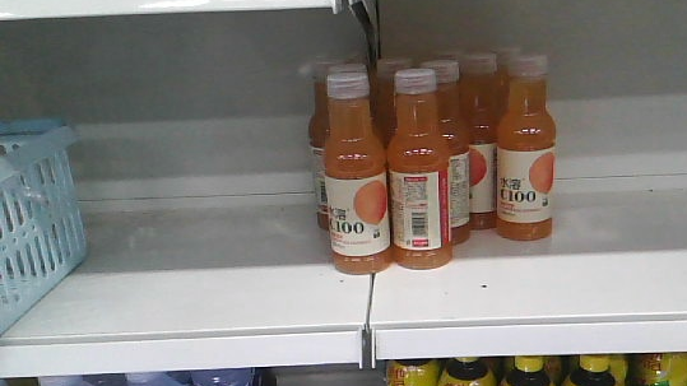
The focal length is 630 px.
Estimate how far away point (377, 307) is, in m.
0.591
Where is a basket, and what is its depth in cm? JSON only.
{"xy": [41, 223], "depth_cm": 62.6}
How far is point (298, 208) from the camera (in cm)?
84.9
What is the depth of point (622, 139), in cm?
82.8
